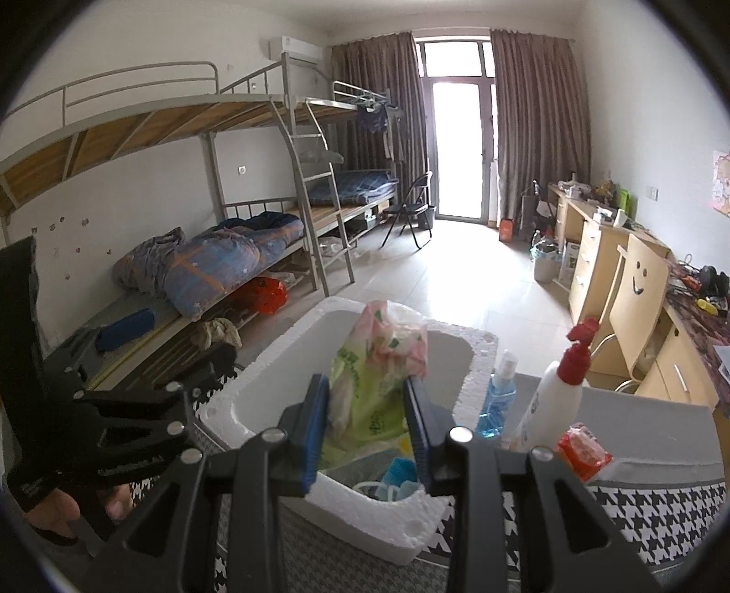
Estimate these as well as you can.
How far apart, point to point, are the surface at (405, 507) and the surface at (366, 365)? 77 mm.
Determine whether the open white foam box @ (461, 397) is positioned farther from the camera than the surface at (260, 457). Yes.
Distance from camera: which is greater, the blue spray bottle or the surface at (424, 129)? The surface at (424, 129).
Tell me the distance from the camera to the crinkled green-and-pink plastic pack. 109 mm.
